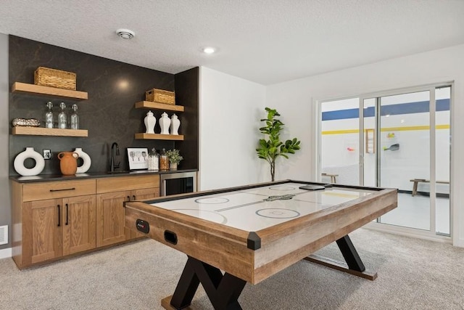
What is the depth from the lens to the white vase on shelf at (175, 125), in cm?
425.0
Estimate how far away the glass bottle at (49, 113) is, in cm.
309.6
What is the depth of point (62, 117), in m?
3.176
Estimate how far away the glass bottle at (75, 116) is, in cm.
328.9
